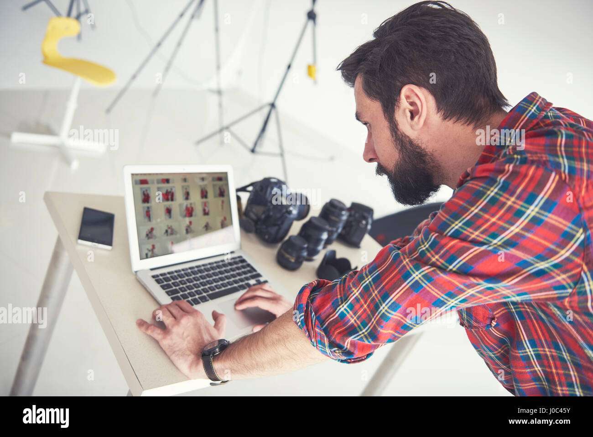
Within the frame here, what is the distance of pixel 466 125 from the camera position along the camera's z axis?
0.89 metres

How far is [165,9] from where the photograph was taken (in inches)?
185

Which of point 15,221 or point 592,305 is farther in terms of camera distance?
point 15,221

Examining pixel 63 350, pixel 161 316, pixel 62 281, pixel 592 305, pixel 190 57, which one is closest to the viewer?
pixel 592 305

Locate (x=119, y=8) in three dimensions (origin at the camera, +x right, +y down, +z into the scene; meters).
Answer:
(-1.93, -2.28, 4.54)

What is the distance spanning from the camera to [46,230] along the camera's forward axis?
2.04 metres

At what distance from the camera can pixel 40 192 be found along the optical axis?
2252 mm

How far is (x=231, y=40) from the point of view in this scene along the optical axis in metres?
5.14

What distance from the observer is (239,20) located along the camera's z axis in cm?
503

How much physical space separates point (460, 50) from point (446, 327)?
202 cm

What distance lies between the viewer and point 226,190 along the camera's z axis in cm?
122

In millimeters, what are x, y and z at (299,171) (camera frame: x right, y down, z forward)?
(32, -431, 3859)

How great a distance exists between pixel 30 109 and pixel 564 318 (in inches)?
134

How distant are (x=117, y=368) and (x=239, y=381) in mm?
467

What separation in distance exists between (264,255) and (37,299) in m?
1.05

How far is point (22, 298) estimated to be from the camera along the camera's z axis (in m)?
1.66

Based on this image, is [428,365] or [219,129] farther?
[219,129]

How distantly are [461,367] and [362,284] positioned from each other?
1.86 metres

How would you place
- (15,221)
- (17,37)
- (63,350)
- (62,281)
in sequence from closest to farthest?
(62,281) < (63,350) < (15,221) < (17,37)

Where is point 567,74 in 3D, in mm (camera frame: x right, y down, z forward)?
(1964, -1042, 3020)

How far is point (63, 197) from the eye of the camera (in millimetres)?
1235

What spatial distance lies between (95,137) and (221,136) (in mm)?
1202

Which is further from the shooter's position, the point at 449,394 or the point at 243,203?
the point at 449,394
